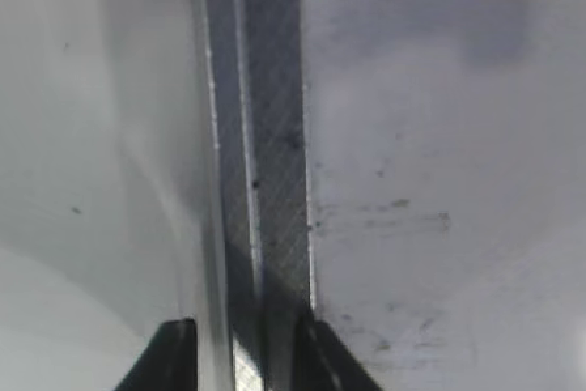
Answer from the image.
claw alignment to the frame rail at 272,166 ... right by 0.005 meters and up by 0.037 meters
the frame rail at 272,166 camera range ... 0.114 meters
